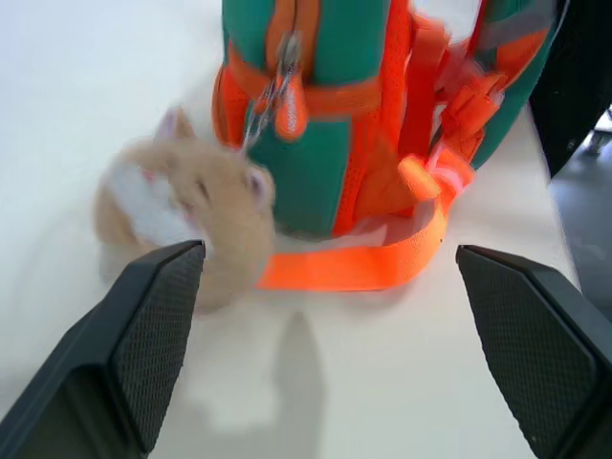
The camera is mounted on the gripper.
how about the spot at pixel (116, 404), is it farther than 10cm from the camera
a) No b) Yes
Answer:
a) No
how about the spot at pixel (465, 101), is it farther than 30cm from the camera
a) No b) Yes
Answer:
a) No
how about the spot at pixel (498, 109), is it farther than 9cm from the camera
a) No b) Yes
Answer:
b) Yes
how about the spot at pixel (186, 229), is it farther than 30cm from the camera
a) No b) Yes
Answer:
a) No
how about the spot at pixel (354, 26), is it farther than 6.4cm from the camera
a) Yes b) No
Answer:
a) Yes
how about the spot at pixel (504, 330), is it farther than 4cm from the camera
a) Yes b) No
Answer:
a) Yes
